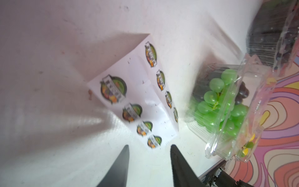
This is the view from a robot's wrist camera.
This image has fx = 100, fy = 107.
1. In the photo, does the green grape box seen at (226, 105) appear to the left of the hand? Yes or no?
No
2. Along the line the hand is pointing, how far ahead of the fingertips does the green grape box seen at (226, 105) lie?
0.051 metres
